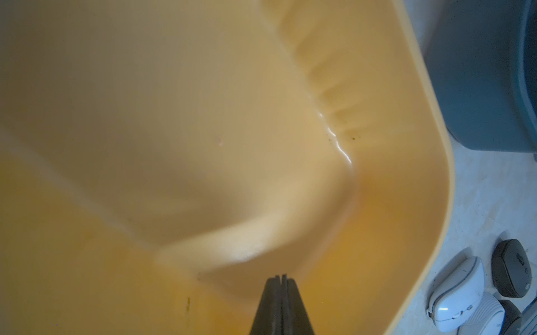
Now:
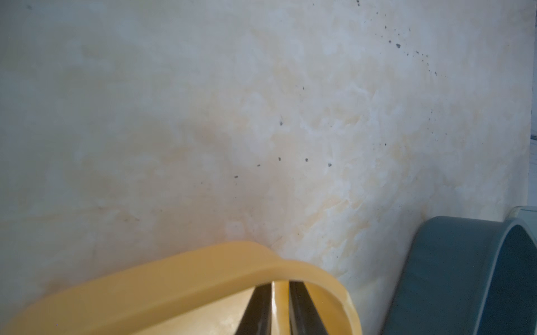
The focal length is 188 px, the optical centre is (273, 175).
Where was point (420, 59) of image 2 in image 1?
out of view
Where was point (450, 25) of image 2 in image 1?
out of view
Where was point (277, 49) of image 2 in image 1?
out of view
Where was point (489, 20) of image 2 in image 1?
out of view
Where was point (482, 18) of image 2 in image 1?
out of view
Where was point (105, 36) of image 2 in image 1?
out of view
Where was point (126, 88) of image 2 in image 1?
out of view
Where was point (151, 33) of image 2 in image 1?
out of view
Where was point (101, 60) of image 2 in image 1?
out of view
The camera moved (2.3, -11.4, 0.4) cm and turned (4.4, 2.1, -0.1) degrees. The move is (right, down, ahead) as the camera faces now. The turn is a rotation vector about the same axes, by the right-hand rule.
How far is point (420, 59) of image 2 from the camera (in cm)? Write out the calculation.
In image 1: out of view, so can't triangulate
Estimated depth ≈ 19.3 cm
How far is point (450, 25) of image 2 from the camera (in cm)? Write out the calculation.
In image 1: out of view, so can't triangulate
Estimated depth ≈ 21.4 cm
